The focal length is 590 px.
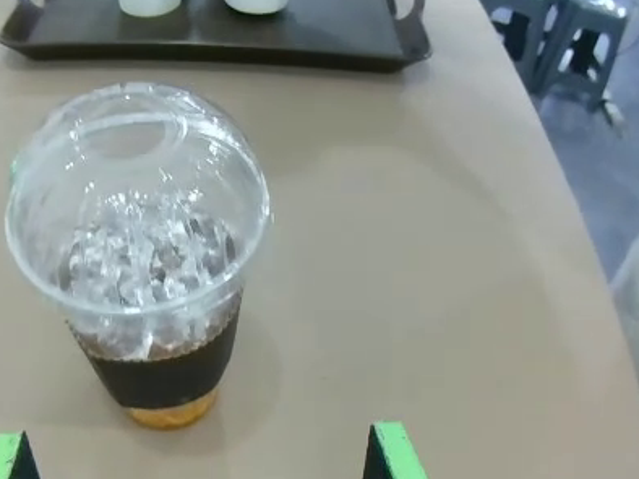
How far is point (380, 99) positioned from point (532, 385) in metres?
0.26

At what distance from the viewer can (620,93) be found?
177.1 centimetres

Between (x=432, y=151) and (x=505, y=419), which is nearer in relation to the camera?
(x=505, y=419)

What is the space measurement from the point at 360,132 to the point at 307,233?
0.11 m

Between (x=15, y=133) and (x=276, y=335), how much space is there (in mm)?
242

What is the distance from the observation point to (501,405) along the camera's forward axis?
29.3cm

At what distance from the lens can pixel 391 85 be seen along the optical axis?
477 millimetres

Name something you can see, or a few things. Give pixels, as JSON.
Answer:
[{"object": "iced coffee", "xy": [145, 270]}]

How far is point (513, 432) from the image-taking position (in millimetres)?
282

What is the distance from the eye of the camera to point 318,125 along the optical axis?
1.480 ft

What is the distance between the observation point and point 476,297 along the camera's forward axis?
0.34m

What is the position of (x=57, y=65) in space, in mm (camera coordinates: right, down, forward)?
(-217, -149, 452)

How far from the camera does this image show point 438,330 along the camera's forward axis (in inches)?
12.86

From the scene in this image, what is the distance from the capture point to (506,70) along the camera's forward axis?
482mm

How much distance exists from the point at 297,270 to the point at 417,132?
152mm

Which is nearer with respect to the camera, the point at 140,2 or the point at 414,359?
the point at 414,359

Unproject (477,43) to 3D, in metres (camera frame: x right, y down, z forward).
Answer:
(0.146, -0.178, 0.510)

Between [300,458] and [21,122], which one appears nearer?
[300,458]
